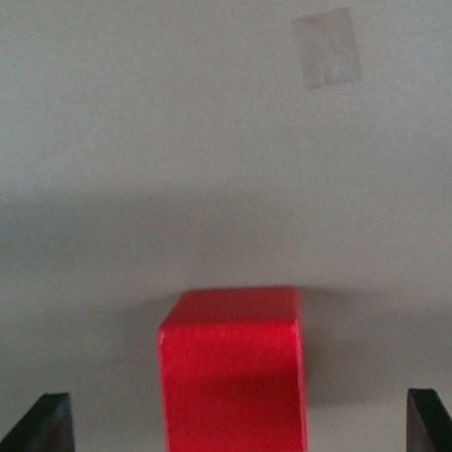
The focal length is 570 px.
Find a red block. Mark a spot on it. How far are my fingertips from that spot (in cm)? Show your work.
Where the fingertips would meet: pixel (243, 402), depth ≈ 16.4 cm
Red block: pixel (231, 350), depth ≈ 19.2 cm
Ahead = object depth - fingertip depth = 19.2 - 16.4 = 2.8 cm
Right of the fingertips ≈ -0.6 cm
Down from the fingertips ≈ -0.7 cm
Distance = sqrt(ahead^2 + right^2 + down^2) = sqrt(2.8^2 + (-0.6)^2 + (-0.7)^2) = 2.9 cm
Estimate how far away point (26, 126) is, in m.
0.228
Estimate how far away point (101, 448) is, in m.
0.240
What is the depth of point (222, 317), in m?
0.200
